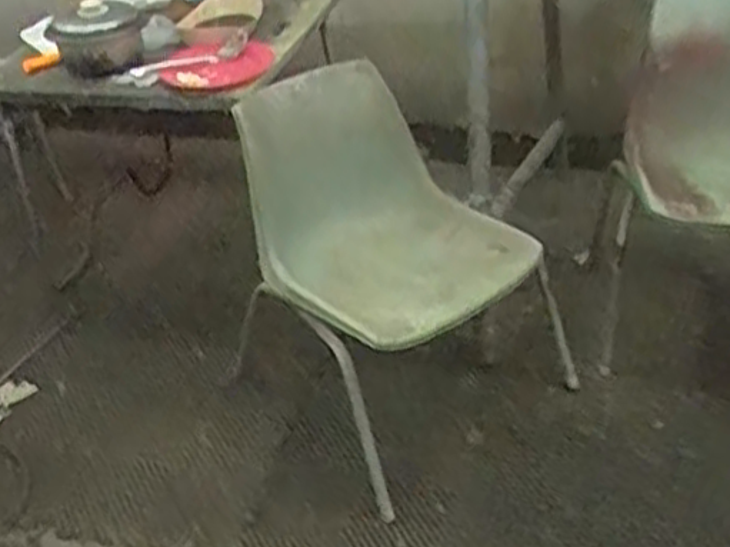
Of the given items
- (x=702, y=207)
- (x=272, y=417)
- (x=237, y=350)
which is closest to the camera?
(x=702, y=207)

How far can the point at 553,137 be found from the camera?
2.652 m

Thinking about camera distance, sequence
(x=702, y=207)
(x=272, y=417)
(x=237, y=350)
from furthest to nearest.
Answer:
(x=237, y=350) → (x=272, y=417) → (x=702, y=207)

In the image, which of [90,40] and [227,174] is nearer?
[90,40]

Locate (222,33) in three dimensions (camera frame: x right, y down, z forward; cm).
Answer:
(-30.6, -51.5, 200.1)

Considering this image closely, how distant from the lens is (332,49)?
2.556m

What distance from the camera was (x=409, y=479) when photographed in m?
1.858

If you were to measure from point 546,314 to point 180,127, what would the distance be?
1.340 meters

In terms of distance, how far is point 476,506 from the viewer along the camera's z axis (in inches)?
71.22

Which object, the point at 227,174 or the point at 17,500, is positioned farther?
the point at 227,174

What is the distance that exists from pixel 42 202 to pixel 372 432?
129.4 cm

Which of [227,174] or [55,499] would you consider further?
[227,174]

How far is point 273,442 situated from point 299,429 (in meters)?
0.058

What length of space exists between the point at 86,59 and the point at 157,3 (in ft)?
1.187

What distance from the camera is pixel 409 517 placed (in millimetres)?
1785

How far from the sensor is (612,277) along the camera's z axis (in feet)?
6.722

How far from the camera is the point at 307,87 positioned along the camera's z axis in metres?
1.896

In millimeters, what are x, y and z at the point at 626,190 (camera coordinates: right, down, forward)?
(597, -189, 2103)

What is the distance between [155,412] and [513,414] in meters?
0.782

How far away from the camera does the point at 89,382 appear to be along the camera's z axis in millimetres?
2165

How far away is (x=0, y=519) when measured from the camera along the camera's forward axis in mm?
1821

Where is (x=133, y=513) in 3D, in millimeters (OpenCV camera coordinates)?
(-454, 471, 1817)

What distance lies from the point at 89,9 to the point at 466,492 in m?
1.294
